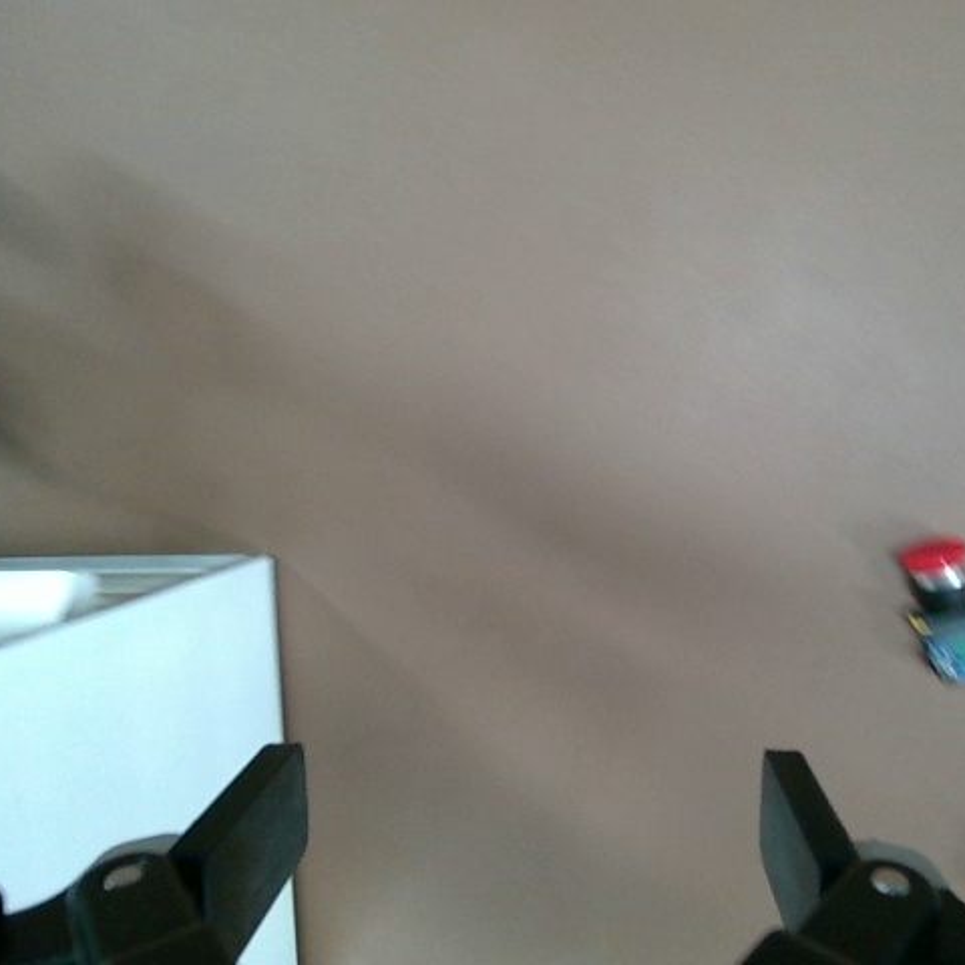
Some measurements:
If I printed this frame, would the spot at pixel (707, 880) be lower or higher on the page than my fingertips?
Lower
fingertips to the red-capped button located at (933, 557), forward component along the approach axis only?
11 inches
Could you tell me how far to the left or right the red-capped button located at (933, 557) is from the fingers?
Right by 8 inches
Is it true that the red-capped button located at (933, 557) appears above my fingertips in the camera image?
Yes
